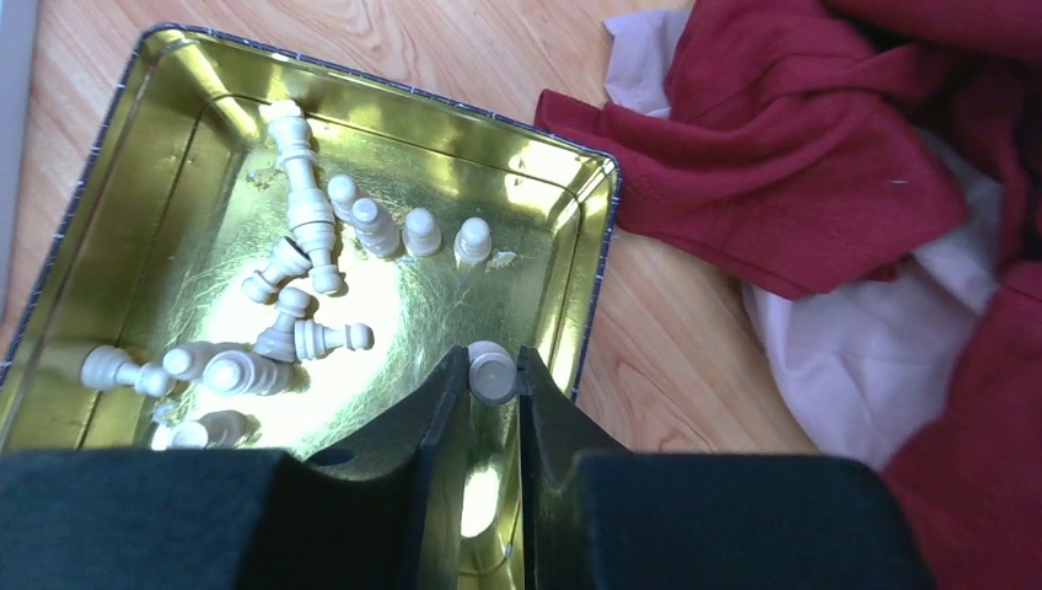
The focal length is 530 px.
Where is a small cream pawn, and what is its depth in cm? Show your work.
Position in the image: (316, 338)
Edges: (295, 342), (370, 329)
Size in pixels = √((370 − 295)² + (342 − 329)²) = 76 px
True size ≈ 2.8 cm
Depth = focal length × true size / size in pixels = 530 × 2.8 / 76 = 19.5 cm
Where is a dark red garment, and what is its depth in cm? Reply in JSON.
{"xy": [787, 181], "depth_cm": 19.3}
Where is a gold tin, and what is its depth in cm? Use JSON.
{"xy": [171, 228], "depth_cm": 20.9}
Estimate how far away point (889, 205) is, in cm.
17.8
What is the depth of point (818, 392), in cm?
19.8
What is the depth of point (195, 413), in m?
0.205
